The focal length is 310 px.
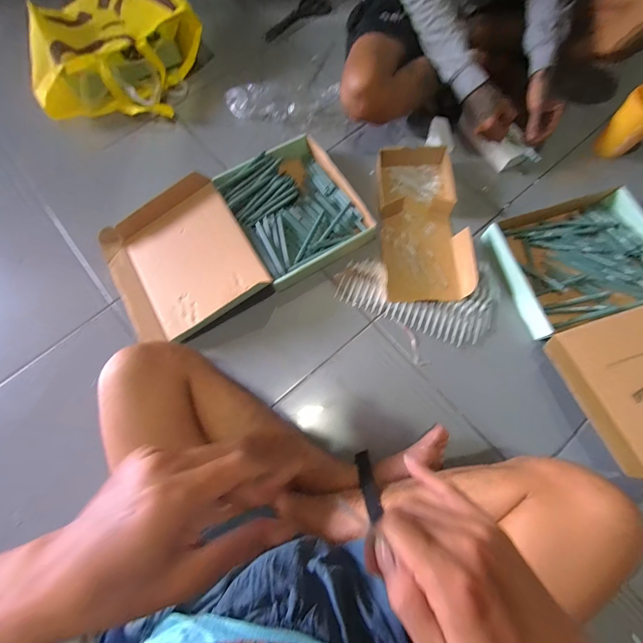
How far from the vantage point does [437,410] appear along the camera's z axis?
0.589 m

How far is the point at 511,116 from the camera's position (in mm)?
695

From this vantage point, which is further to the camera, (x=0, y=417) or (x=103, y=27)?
(x=103, y=27)

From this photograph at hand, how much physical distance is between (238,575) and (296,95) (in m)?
1.020

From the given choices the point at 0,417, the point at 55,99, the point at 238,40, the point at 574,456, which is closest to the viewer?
the point at 574,456

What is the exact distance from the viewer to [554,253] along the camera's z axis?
68.6 cm

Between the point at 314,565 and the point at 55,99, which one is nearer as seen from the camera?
the point at 314,565

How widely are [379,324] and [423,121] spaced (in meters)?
0.545

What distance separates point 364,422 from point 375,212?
455 millimetres

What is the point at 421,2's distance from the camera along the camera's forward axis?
25.39 inches

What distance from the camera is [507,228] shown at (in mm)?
697

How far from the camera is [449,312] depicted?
2.158 feet

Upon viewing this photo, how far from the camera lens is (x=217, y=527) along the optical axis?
18.6 cm

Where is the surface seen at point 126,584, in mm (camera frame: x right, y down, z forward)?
(-100, 135, 161)

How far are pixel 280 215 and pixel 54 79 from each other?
67.3cm

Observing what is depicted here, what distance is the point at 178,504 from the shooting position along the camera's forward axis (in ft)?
0.547

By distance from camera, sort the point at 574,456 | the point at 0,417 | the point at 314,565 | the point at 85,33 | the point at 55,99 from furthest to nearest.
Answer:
the point at 85,33 > the point at 55,99 > the point at 0,417 > the point at 574,456 > the point at 314,565

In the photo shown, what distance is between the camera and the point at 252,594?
0.374 meters

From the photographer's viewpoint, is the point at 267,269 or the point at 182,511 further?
the point at 267,269

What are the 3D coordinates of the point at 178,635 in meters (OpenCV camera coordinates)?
(-0.163, 0.357, 0.358)

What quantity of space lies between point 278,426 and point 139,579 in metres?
0.336

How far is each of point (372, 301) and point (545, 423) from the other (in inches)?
15.58

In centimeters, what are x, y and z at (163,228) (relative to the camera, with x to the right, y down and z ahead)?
(-35.3, -20.8, 70.4)
